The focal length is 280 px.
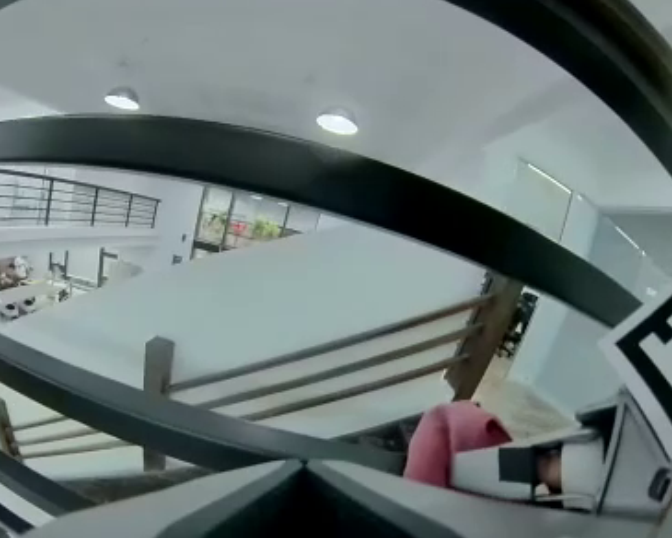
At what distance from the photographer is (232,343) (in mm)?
1548

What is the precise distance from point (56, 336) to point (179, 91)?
4.790 metres

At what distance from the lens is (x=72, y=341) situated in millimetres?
1475

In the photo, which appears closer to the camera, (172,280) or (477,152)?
(172,280)

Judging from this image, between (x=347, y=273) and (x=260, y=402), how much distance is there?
0.967 meters

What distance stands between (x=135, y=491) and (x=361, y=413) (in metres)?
1.799

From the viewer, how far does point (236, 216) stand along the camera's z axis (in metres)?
7.206

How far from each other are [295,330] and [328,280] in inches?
13.63

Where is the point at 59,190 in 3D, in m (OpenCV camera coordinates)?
(-4.543, -1.609, 3.461)

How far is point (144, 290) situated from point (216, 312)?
1.646 feet

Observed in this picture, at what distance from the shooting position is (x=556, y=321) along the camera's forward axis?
2745mm

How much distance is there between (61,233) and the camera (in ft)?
11.518

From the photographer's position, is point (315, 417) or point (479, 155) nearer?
point (315, 417)

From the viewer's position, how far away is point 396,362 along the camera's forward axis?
1609 millimetres

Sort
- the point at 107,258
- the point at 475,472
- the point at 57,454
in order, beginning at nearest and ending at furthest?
the point at 475,472, the point at 57,454, the point at 107,258

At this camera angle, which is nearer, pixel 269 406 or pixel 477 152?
pixel 269 406

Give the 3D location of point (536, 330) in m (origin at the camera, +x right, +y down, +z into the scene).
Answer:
(2.248, 0.586, 2.757)

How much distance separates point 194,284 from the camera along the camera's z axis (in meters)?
1.522

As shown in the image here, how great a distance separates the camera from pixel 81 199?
419.7cm

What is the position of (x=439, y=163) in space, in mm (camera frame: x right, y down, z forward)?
(1180, -1234, 3175)

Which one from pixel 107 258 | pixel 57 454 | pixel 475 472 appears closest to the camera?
pixel 475 472

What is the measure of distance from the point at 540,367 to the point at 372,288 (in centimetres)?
265.2

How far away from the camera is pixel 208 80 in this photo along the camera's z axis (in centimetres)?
411.4
